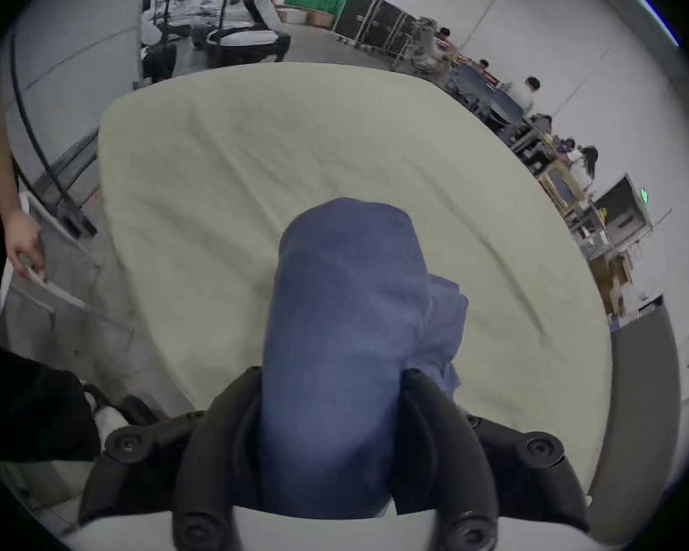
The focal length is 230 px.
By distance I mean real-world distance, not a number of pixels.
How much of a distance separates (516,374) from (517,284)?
15.9cm

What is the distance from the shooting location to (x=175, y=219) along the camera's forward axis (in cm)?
17.3

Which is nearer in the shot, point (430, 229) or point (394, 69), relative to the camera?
point (430, 229)

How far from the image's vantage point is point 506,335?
26.6cm

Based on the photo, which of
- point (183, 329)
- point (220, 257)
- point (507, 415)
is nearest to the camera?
point (183, 329)

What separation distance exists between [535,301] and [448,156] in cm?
35.6

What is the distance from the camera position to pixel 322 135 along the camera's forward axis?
295mm

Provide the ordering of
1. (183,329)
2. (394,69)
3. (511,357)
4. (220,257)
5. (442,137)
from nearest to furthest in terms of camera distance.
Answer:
(183,329)
(220,257)
(511,357)
(442,137)
(394,69)

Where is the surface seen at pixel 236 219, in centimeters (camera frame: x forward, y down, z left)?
(19.6, -5.3, 10.3)

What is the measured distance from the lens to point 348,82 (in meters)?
0.458

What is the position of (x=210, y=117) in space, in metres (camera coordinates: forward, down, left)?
(0.241, -0.232, 0.198)

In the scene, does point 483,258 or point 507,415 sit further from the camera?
point 483,258

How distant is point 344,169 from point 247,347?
0.237m

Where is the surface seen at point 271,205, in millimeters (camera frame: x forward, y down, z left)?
(216, -71, 75)

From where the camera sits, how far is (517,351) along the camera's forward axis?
0.264 metres

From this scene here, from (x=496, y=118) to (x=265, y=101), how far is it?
2992 mm

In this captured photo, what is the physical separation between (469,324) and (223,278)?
266 mm

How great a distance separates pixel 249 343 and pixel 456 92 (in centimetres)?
378.8

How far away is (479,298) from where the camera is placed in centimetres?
27.0

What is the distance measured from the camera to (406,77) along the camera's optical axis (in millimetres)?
776

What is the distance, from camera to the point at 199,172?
0.202 meters

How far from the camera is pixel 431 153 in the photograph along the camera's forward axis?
39.8 centimetres

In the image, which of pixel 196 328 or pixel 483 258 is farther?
pixel 483 258
